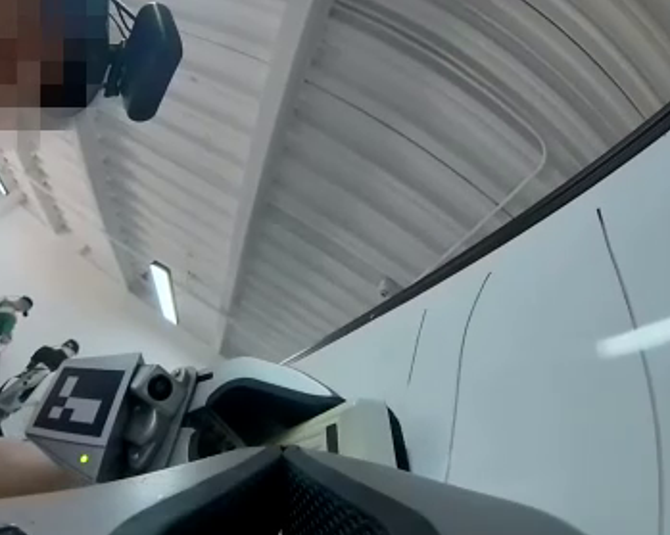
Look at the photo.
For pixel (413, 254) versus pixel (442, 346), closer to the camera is pixel (442, 346).
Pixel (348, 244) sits 2.09 m from the camera.
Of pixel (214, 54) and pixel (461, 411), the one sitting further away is pixel (214, 54).
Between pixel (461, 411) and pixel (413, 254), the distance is 1.84 m.
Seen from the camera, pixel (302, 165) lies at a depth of 1.79 m.
